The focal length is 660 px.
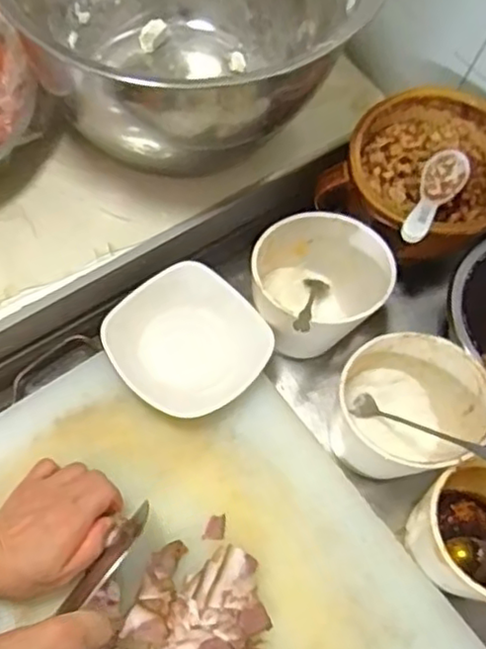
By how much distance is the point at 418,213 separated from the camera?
1.918 feet

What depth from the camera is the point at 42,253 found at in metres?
0.572

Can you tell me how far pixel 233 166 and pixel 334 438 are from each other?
0.890 ft

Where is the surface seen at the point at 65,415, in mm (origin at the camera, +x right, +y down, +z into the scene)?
(-156, 79, 548)

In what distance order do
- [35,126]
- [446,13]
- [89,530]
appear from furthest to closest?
[446,13] > [35,126] > [89,530]

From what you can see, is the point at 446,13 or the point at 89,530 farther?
the point at 446,13

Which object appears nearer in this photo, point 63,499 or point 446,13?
point 63,499

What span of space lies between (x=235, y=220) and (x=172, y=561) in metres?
0.325

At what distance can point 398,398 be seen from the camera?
23.30 inches

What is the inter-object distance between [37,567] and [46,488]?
0.210 feet

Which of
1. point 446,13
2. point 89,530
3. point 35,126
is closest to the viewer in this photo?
point 89,530

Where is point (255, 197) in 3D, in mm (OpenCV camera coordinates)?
(5, -116, 651)

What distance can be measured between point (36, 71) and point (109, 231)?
14.6 cm

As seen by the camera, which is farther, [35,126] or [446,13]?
[446,13]

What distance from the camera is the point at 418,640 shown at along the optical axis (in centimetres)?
51.5

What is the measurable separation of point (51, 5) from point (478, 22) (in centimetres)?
38.6

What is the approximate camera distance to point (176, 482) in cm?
54.1

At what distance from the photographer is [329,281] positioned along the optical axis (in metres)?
0.656

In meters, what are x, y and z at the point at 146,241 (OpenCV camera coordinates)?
(-0.090, -0.071, 0.592)

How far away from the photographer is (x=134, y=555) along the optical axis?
0.509 m

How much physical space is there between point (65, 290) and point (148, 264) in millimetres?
80

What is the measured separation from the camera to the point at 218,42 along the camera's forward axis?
70.4 centimetres

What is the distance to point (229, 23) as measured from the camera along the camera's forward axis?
728mm
